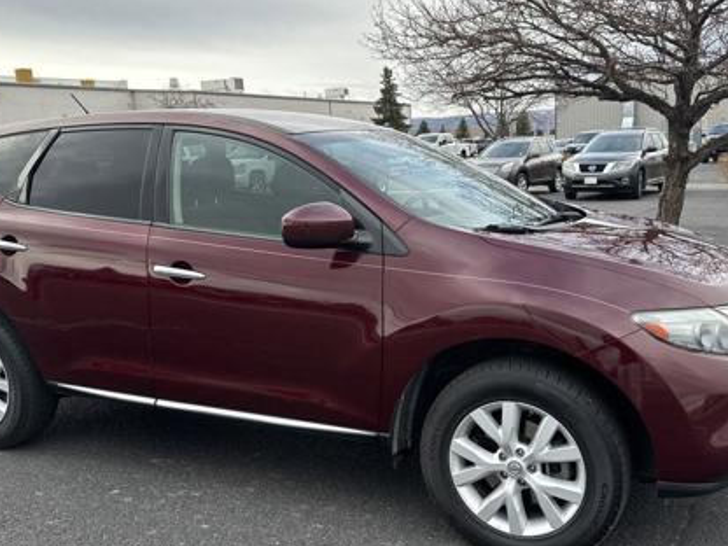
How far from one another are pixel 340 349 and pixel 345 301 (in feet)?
0.64

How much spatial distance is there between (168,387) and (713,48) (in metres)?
6.10

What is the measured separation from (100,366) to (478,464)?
192cm

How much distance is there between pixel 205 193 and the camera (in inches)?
150

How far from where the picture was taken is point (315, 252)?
3403mm

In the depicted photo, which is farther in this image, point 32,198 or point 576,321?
point 32,198

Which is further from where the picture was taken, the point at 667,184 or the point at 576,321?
the point at 667,184

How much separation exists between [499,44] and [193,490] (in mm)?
5516

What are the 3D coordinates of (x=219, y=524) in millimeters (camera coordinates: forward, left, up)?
(3504, 607, -1058)

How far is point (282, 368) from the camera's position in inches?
137

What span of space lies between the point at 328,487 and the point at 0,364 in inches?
71.6

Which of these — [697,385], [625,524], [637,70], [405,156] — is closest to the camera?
[697,385]

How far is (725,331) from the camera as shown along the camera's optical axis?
115 inches

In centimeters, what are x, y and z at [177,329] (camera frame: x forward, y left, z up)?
(371, 82, -25)

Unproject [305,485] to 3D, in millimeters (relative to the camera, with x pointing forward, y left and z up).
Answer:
(3866, 272, -991)

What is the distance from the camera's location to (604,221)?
13.4 feet

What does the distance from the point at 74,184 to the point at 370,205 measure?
1672 millimetres

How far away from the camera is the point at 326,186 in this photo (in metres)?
3.51

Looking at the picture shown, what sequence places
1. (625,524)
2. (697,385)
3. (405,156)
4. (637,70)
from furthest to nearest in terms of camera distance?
1. (637,70)
2. (405,156)
3. (625,524)
4. (697,385)

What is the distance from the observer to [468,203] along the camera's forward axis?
12.3 feet

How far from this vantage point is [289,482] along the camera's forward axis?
391cm

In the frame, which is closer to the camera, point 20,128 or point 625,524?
point 625,524

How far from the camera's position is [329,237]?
3.23 meters
